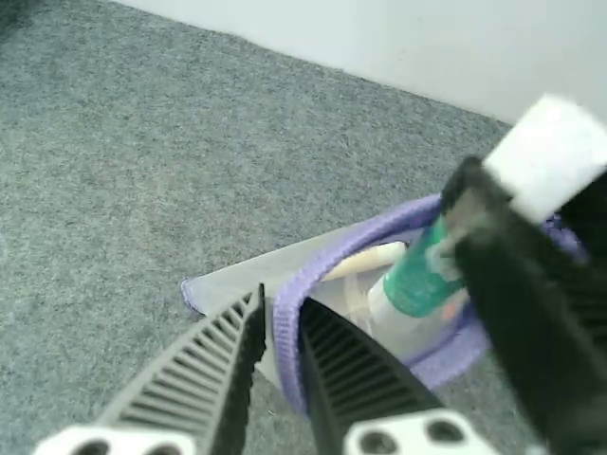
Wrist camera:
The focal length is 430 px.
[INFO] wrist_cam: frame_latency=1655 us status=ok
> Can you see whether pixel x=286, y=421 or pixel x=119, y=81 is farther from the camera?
Pixel x=119, y=81
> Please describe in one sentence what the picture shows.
A ribbed black gripper holds the purple edge of a translucent pouch above a grey, carpet-like surface, while a dark object at the right overlaps a white and green cylindrical item.
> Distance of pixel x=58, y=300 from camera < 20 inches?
Yep
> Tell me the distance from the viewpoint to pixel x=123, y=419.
Approx. 3.3 inches
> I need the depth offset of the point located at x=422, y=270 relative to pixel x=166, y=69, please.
Approx. -9.4 inches
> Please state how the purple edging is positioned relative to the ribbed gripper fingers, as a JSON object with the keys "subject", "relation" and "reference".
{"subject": "purple edging", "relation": "between", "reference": "ribbed gripper fingers"}
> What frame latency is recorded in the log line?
The recorded frame latency is 1655 us.
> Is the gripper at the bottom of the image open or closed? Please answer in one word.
Closed
